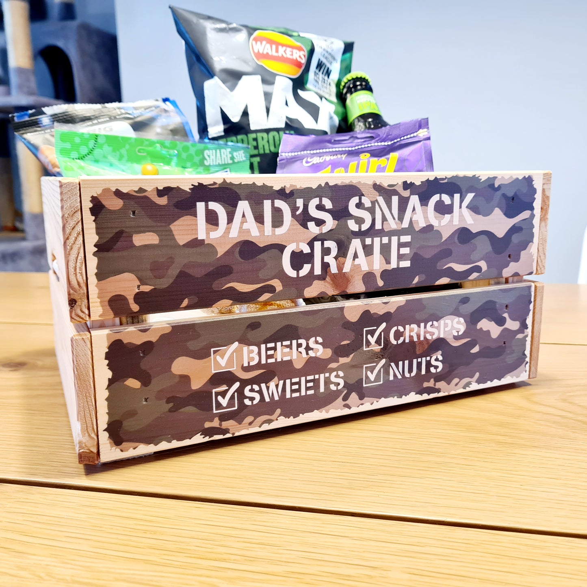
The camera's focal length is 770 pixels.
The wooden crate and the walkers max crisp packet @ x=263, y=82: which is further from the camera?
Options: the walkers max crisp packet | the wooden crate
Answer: the walkers max crisp packet
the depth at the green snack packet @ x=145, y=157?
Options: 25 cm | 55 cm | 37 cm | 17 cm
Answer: 55 cm
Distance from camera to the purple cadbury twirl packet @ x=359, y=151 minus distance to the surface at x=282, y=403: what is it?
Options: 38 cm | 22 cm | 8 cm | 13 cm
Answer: 13 cm
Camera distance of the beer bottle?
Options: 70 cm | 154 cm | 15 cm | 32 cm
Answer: 70 cm
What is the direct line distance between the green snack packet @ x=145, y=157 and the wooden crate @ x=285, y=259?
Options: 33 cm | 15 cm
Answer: 15 cm
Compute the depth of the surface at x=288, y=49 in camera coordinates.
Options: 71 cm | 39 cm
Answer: 71 cm
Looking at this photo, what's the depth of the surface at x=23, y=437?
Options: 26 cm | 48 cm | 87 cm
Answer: 48 cm
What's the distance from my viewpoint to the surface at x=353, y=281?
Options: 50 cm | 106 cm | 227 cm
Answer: 50 cm
